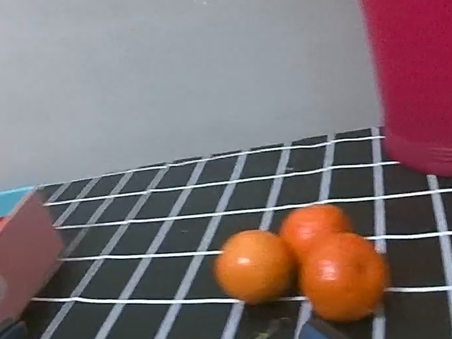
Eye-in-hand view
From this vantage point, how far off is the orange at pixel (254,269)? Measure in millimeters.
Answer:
About 243 mm
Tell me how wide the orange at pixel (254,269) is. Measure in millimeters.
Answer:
About 40 mm
